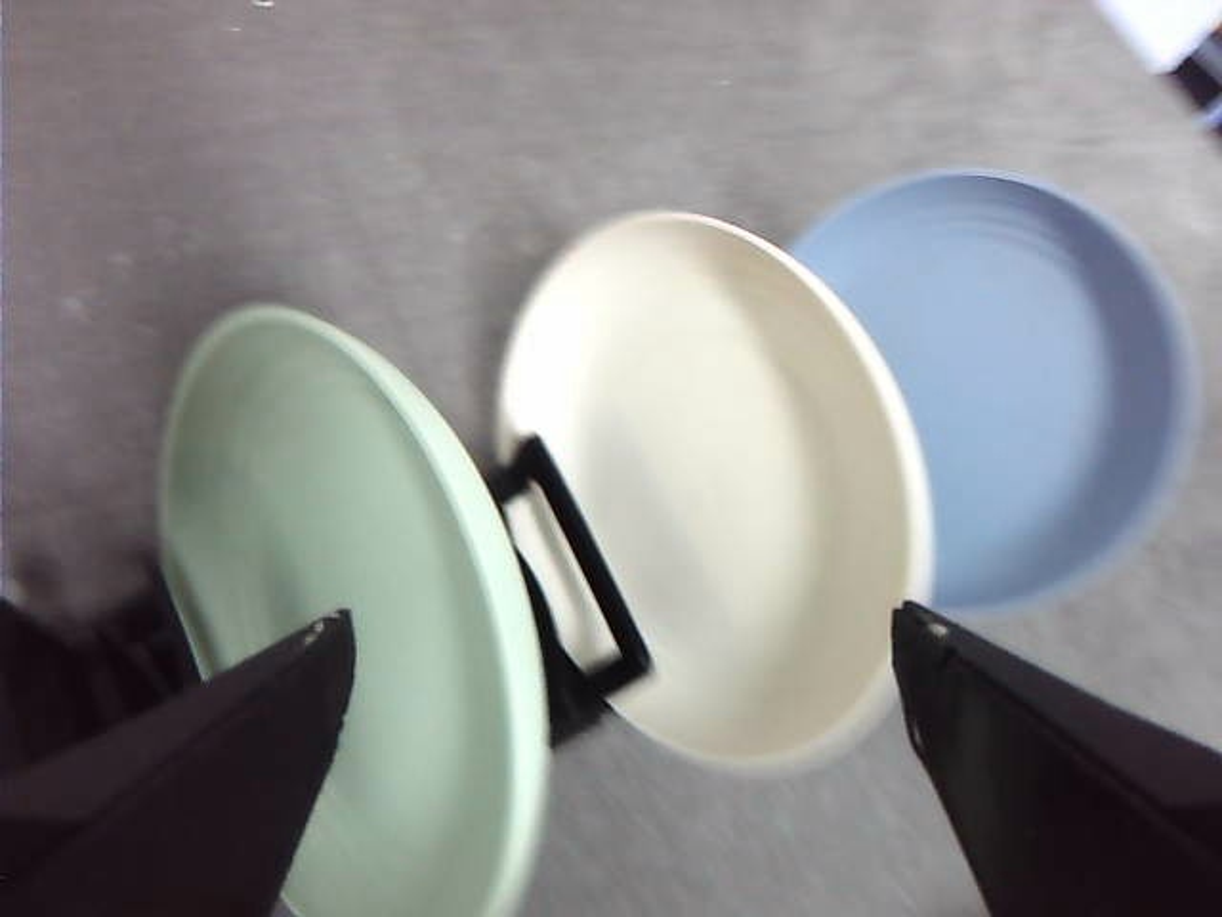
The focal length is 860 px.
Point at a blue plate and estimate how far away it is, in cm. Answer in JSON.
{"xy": [1024, 383], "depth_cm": 39.1}
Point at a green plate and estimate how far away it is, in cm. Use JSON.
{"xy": [354, 497], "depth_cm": 26.7}
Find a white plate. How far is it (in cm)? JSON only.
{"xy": [715, 480], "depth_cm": 33.3}
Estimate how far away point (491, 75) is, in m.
0.541
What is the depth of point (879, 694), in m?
0.271
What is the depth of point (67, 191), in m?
0.421
